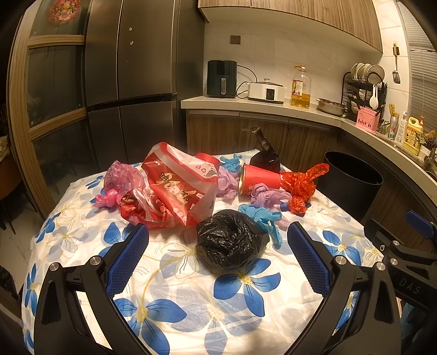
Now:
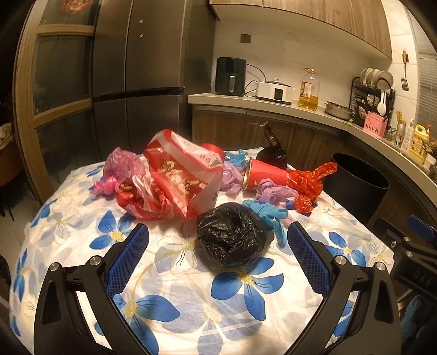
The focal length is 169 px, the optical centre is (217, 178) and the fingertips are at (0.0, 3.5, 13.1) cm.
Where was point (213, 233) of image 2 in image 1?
[212, 240]
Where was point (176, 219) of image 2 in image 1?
[176, 228]
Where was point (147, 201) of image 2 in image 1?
[148, 212]
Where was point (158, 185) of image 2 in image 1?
[157, 197]
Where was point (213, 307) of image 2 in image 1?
[216, 306]
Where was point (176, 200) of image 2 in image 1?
[175, 210]
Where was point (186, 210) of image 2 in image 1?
[186, 219]
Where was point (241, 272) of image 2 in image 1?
[240, 273]
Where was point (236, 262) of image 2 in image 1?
[235, 264]
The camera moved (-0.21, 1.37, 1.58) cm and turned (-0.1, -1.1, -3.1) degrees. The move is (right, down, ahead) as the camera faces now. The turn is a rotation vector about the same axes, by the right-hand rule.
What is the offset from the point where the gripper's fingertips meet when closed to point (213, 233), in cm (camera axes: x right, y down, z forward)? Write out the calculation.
In image 1: (212, 240)
Lens distortion: small
Without the rotation = (212, 240) rotated by (0.1, 1.1, 3.1) degrees = (212, 239)
Disparity in y = 239 - 233 = 6 px, too small to triangulate
Estimated depth ≈ 18.6 cm
Right of the camera ≈ -0.4 cm
Down from the camera ≈ 6.3 cm
Offset = (right, down, depth) - fingertips = (-0.4, 6.3, 18.6) - (0.0, 3.5, 13.1) = (-0.4, 2.8, 5.5) cm
Between the fingers? no
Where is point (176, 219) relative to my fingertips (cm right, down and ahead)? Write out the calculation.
In image 1: (176, 228)
Lens distortion: small
Without the rotation = (176, 228) rotated by (0.1, 1.1, 3.1) degrees = (177, 225)
Disparity in y = 225 - 219 = 6 px, too small to triangulate
Estimated depth ≈ 26.7 cm
Right of the camera ≈ -6.8 cm
Down from the camera ≈ 6.8 cm
Offset = (right, down, depth) - fingertips = (-6.8, 6.8, 26.7) - (0.0, 3.5, 13.1) = (-6.8, 3.3, 13.6) cm
Between the fingers? no
